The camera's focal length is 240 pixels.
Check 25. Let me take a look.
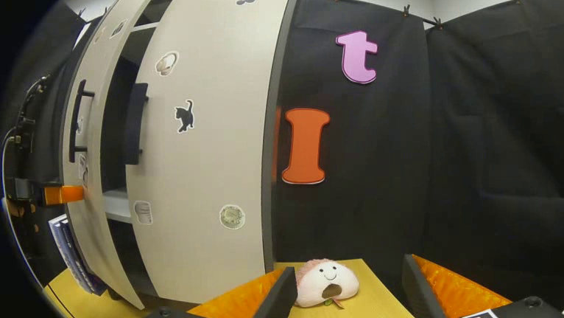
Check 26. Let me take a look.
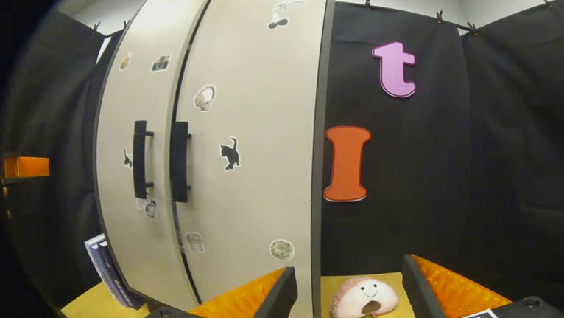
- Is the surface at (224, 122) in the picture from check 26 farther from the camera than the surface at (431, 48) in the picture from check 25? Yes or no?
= No
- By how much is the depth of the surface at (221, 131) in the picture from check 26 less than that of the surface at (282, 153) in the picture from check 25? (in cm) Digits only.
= 49.9
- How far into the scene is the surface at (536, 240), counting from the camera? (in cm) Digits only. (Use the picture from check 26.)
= 41.3
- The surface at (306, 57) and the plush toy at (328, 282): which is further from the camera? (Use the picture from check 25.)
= surface at (306, 57)
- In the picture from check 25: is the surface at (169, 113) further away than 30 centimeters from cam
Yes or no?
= Yes
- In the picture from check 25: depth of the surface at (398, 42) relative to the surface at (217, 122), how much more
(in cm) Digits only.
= 52.1
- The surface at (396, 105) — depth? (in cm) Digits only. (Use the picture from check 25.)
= 91.3
